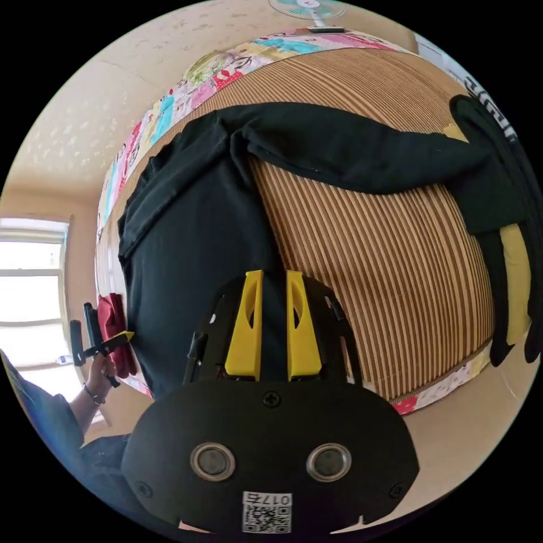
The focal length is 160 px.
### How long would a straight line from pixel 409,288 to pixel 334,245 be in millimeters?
About 83mm, straight-line.

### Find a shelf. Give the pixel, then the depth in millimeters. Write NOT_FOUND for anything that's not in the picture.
NOT_FOUND

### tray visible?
no

